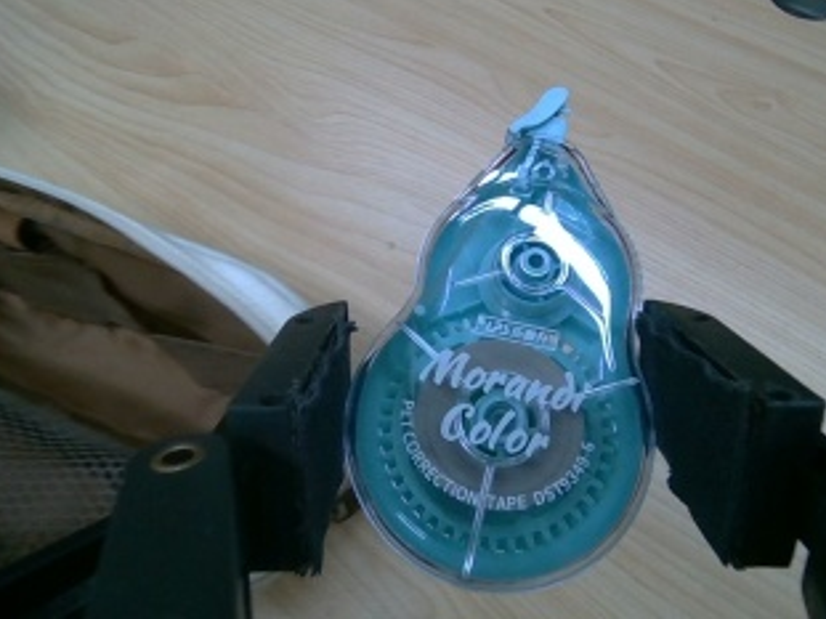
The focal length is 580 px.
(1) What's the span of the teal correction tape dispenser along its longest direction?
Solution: About 5.8 cm.
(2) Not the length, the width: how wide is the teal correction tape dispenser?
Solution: I'd say 4.0 cm.
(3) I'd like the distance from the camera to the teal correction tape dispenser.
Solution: It's about 7.8 cm away.
